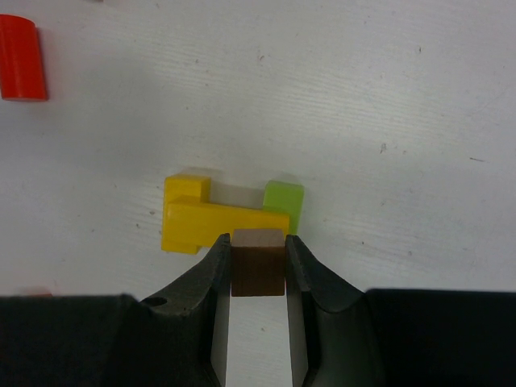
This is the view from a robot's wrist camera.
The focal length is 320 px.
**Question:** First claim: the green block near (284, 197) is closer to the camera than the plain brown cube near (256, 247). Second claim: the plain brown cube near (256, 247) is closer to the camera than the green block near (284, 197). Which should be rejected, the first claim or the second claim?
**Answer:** the first claim

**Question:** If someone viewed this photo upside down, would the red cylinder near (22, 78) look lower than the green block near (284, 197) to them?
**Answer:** yes

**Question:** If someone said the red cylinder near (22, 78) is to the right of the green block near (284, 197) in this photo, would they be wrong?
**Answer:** yes

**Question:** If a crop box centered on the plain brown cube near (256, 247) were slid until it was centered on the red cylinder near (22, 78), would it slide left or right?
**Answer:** left

